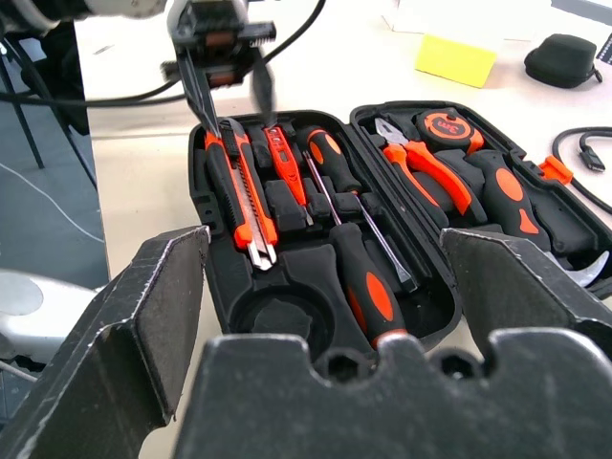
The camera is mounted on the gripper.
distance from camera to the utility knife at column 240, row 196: 0.274 m
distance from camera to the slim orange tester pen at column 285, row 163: 0.313 m
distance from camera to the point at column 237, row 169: 0.294 m
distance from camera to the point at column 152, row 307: 0.063 m
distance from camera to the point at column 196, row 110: 0.298 m
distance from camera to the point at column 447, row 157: 0.336 m
